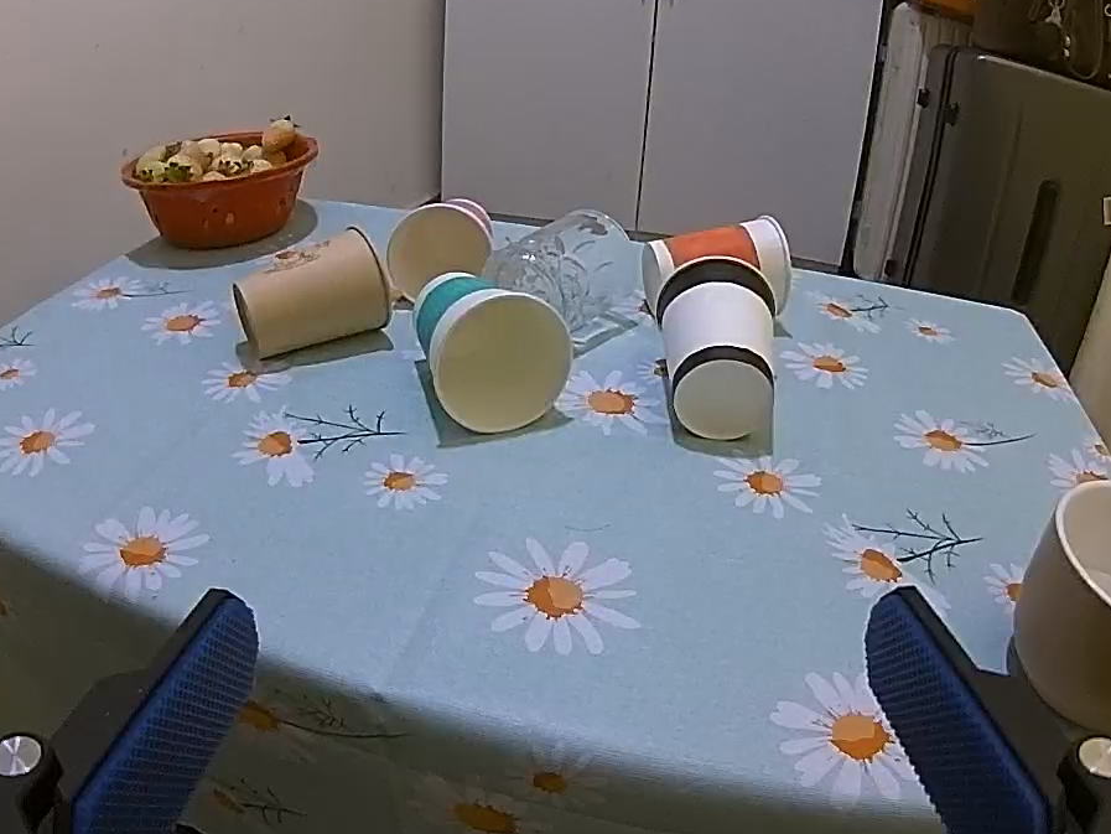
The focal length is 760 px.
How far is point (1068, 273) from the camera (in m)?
1.09
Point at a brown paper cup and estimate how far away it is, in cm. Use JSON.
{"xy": [333, 296], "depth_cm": 45.0}
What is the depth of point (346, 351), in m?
0.47
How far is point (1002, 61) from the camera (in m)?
0.98
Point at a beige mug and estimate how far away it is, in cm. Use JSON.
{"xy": [1097, 615], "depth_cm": 20.9}
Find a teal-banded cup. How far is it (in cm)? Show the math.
Position in the image: (499, 352)
Endpoints: (428, 366), (565, 326)
Size in pixels = √((565 − 428)² + (366 − 326)²) = 143 px
True size ≈ 7.4 cm
Distance from the camera = focal length × true size ÷ size in pixels = 760 × 7.4 ÷ 143 = 39.3 cm
